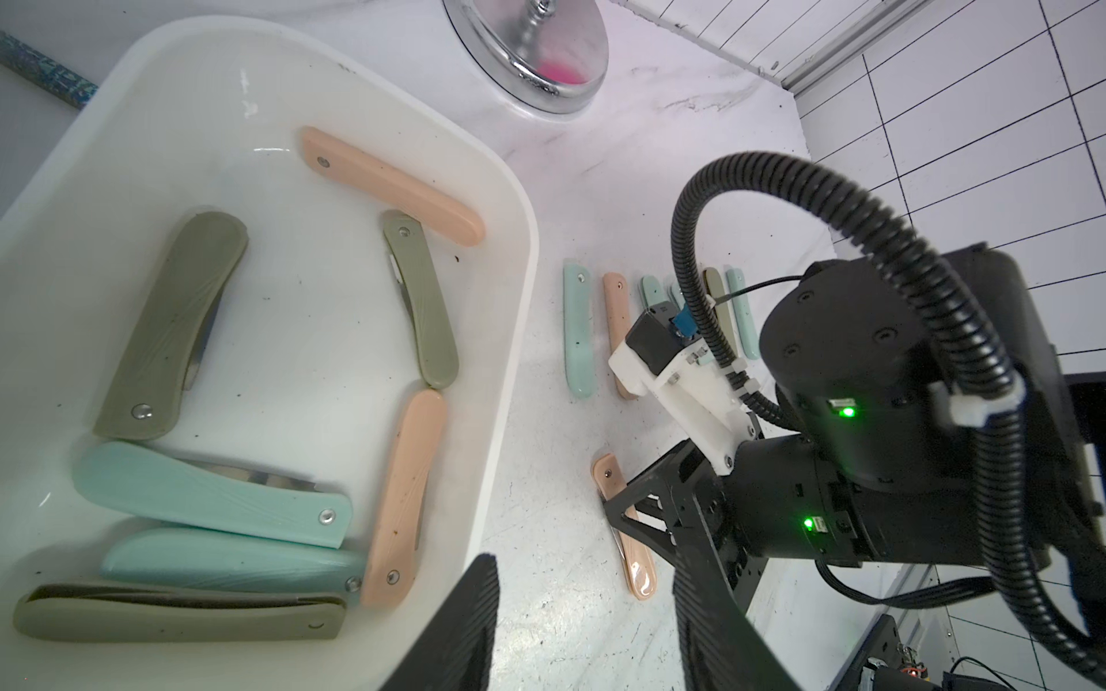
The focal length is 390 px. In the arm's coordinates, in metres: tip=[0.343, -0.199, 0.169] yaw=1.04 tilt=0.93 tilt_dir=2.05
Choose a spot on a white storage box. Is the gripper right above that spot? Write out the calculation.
White storage box: at (182, 140)
Where the gripper would land: (423, 512)
Offset right in the picture ≈ -0.115 m
Offset up in the picture ≈ 0.145 m
Picture right, in the arm's axes = (cos(yaw), sin(yaw)) = (cos(1.04), sin(1.04)) = (0.506, 0.862)
Picture up, in the arm's axes = (-sin(yaw), cos(yaw)) = (-0.862, 0.506)
Move = offset right × picture right + offset up × picture up = -0.115 × (0.506, 0.862) + 0.145 × (-0.862, 0.506) = (-0.183, -0.026) m
Target = tip + move = (0.343, -0.199) + (-0.183, -0.026) = (0.160, -0.225) m
Distance to move = √((-0.183)² + (-0.026)²) = 0.185 m
Lined up (within 0.02 m)? 0.185 ≥ 0.02, so no
